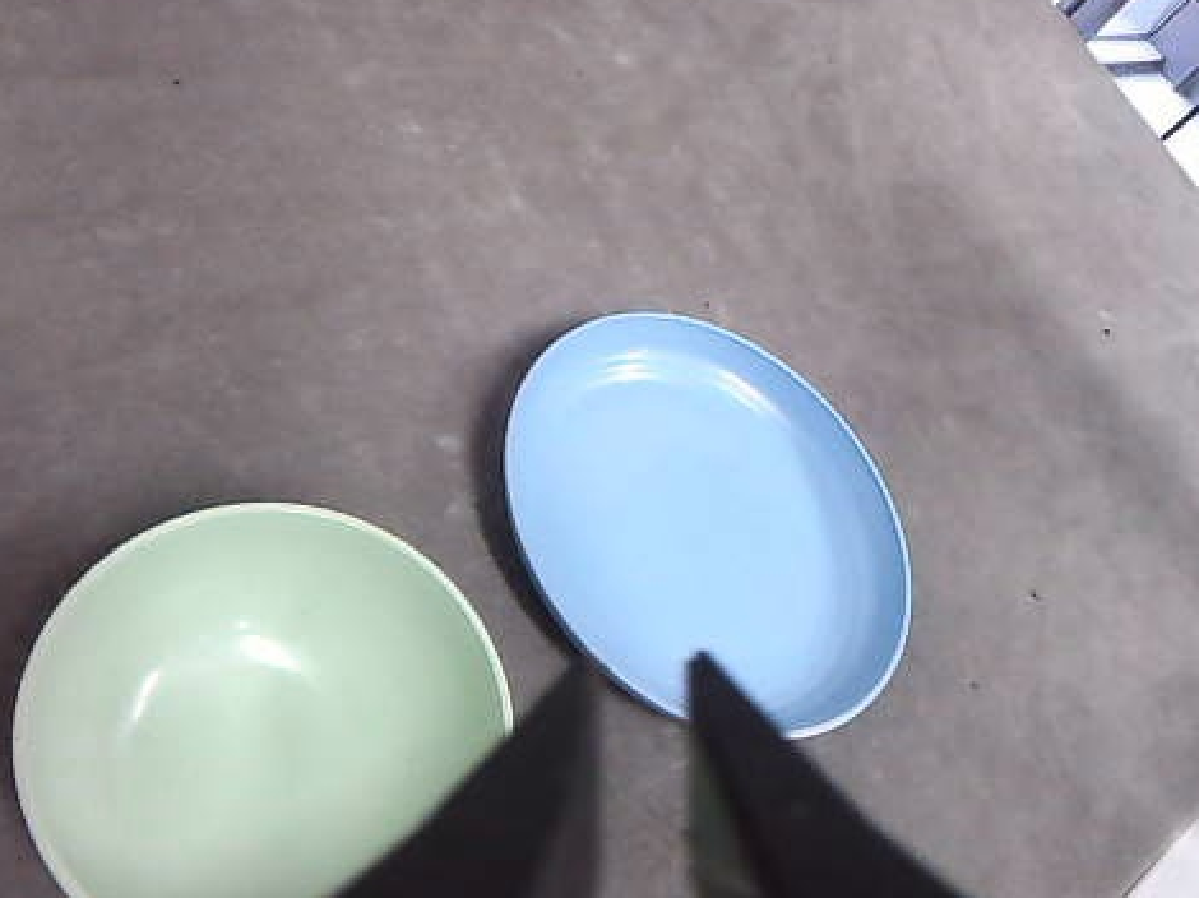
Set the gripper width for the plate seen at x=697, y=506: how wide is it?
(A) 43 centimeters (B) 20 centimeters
B
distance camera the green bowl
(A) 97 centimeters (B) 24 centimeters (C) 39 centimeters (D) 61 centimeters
C
